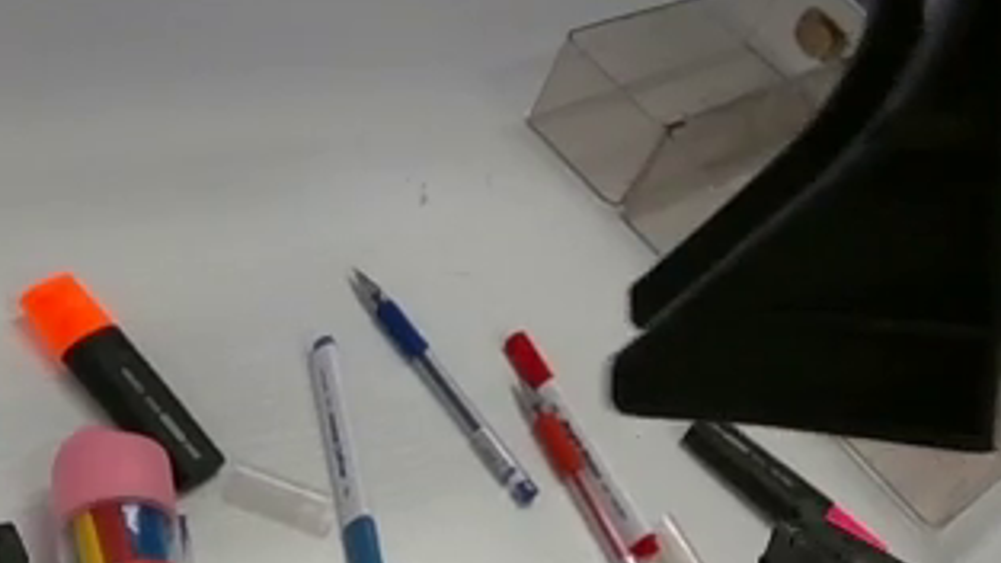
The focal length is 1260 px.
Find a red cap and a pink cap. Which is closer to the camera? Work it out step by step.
Red cap: at (519, 353), depth ≈ 57.5 cm
Pink cap: at (100, 465), depth ≈ 42.6 cm
Comparison: 42.6 < 57.5
Answer: pink cap
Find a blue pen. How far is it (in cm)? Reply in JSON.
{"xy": [500, 459], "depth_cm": 53.5}
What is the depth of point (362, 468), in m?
0.51
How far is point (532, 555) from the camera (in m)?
0.51
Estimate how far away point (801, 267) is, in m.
0.25
